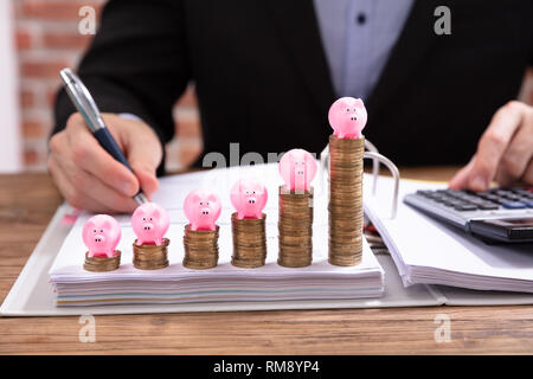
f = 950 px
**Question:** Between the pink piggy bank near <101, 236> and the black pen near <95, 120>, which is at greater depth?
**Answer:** the black pen

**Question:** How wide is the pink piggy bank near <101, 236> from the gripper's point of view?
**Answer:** 2.4 cm

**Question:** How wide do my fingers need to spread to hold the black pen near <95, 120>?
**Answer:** 1.3 cm

